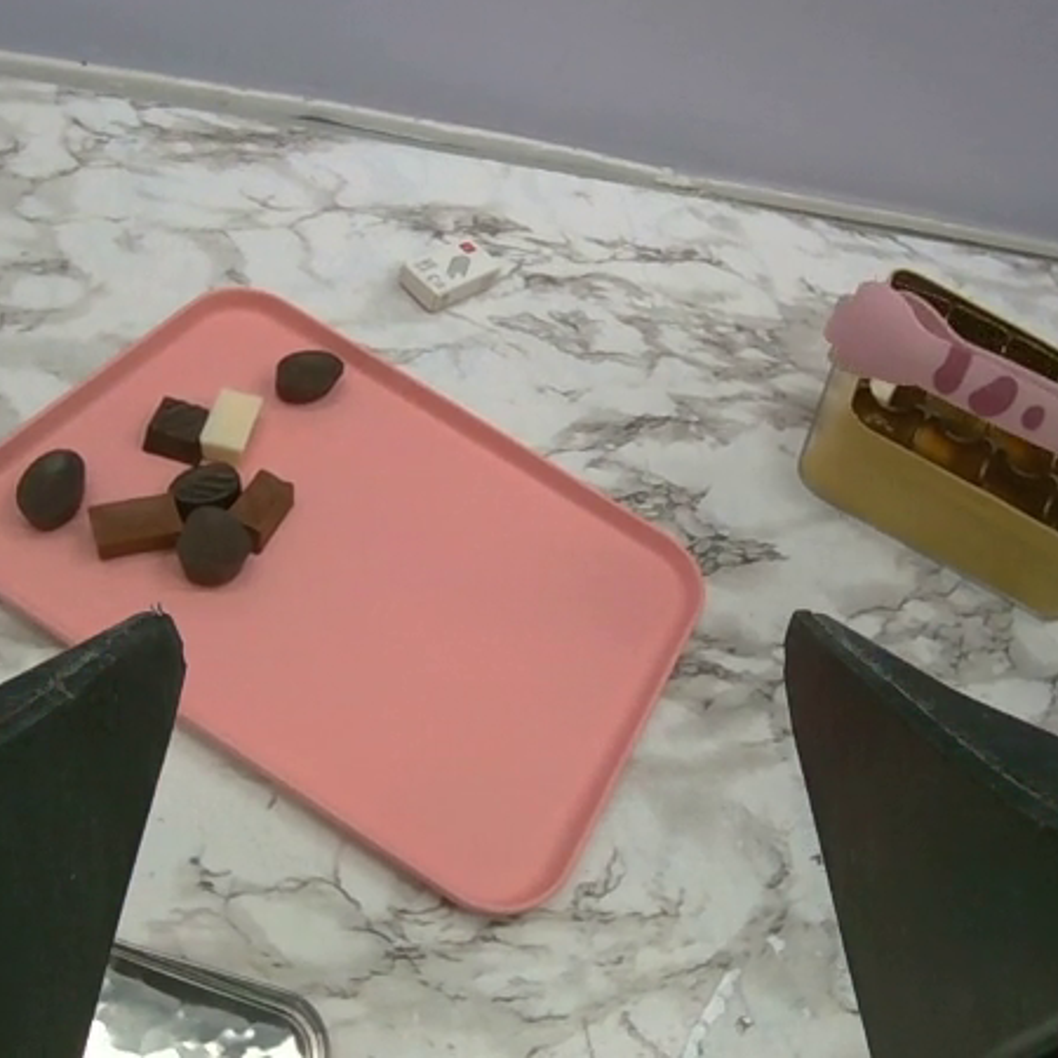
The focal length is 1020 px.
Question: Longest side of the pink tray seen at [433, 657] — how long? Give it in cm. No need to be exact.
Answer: 31 centimetres

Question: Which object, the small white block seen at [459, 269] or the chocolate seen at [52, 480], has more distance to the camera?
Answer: the small white block

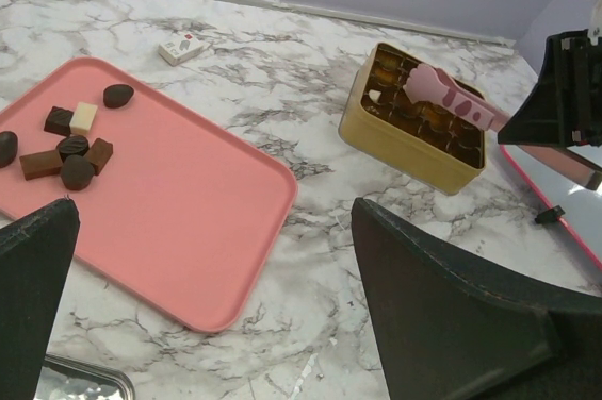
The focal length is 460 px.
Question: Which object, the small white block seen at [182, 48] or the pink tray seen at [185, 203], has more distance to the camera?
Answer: the small white block

